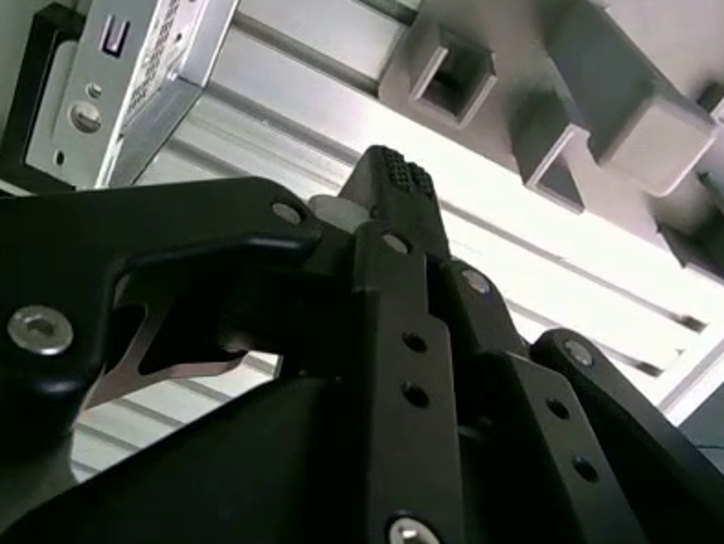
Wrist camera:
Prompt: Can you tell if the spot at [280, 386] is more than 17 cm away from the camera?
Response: Nope.

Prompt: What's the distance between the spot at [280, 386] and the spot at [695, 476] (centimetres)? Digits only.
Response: 5.7

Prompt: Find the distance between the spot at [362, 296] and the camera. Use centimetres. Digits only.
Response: 10.0

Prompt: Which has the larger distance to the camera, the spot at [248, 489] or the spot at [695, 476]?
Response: spot at [695, 476]

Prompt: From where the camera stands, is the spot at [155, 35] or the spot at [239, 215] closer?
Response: spot at [239, 215]

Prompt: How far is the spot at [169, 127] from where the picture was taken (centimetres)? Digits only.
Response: 31.8

